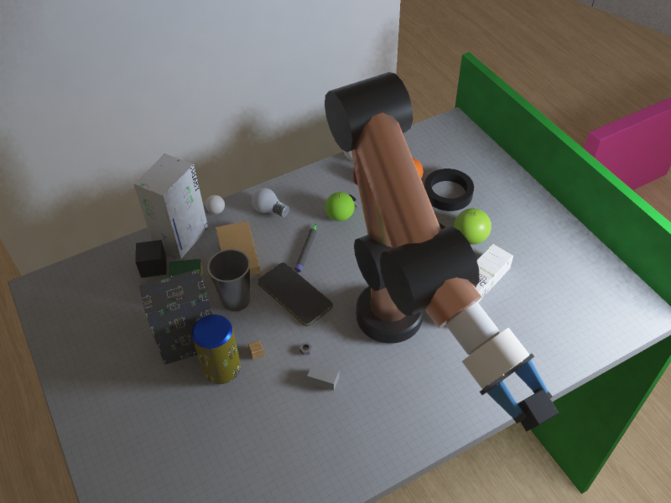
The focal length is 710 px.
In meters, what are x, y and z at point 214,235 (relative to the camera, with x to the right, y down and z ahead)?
(-0.247, -0.033, 1.454)

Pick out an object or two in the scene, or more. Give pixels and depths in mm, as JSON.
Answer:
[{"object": "ball", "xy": [215, 204], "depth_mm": 1462}, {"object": "cup", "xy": [231, 270], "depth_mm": 1323}, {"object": "box", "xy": [172, 204], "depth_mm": 1315}]

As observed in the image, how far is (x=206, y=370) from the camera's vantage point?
1.199 metres

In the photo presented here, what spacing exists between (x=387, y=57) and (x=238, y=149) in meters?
0.469

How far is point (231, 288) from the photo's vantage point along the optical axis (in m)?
1.261

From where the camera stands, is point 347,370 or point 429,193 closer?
point 347,370

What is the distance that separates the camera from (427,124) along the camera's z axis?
1.667 metres

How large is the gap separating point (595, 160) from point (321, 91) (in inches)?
30.28

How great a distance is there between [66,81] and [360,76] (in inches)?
29.80

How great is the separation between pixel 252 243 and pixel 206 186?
54.0cm

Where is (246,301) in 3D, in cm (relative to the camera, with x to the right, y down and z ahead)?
(-16.5, 9.2, 132.0)

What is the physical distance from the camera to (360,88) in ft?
3.373

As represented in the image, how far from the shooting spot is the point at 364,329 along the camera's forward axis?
1.278 meters

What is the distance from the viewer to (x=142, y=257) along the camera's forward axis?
4.442 feet

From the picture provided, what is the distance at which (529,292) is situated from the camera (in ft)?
4.418

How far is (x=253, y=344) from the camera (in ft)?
4.123

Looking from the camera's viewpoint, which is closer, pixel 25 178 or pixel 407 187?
pixel 407 187

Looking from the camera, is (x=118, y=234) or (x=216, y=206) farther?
(x=118, y=234)
